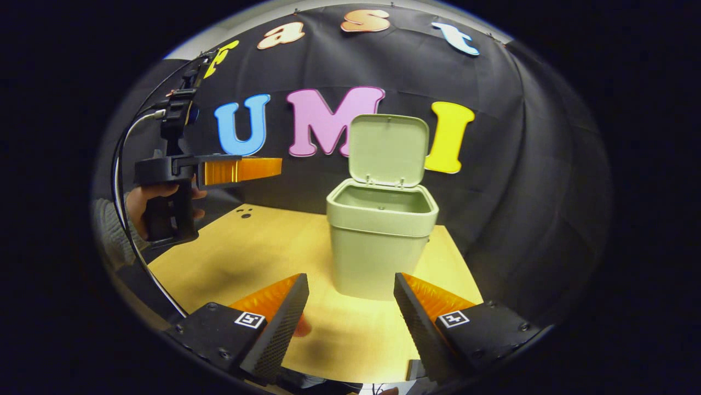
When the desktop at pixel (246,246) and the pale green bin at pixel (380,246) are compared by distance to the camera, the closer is the pale green bin.
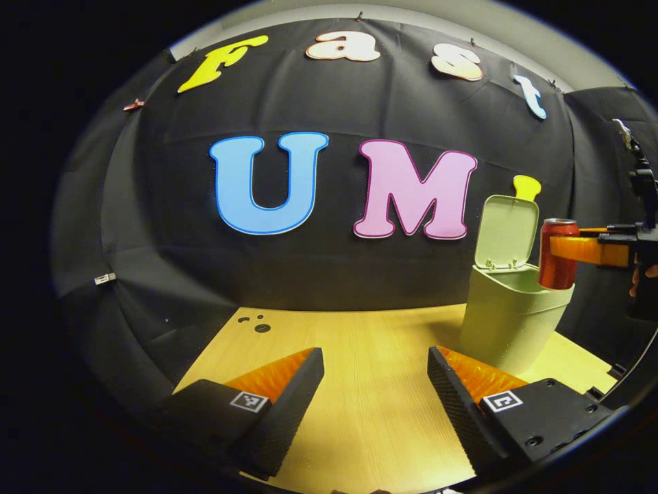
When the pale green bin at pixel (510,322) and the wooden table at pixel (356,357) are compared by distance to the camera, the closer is the pale green bin.
